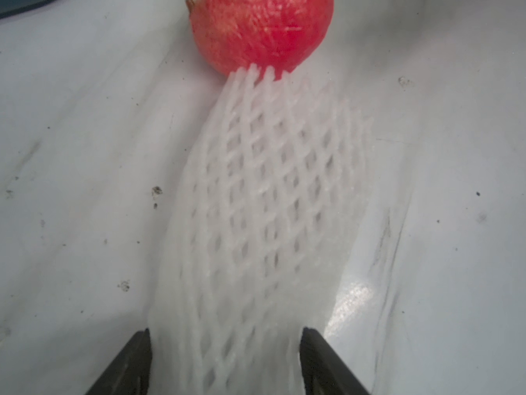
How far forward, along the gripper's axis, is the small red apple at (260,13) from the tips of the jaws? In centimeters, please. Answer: 4.6 centimeters
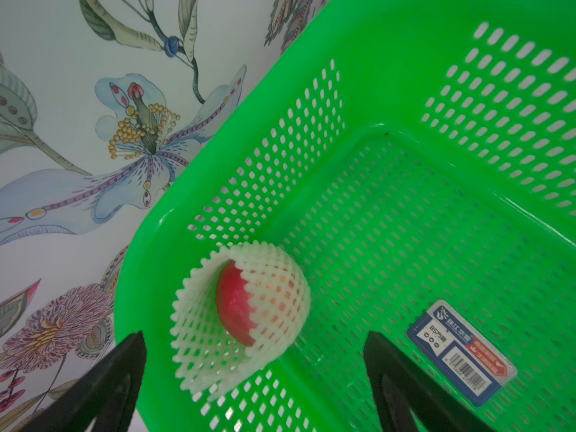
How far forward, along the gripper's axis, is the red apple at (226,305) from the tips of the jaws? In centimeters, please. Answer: 4.8 centimeters
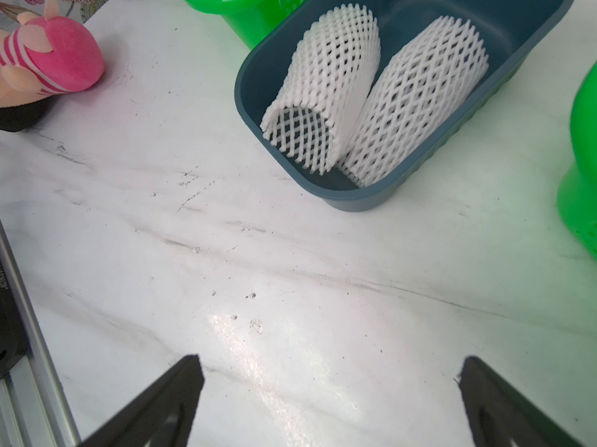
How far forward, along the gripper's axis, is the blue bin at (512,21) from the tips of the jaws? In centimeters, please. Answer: 22.4 centimeters
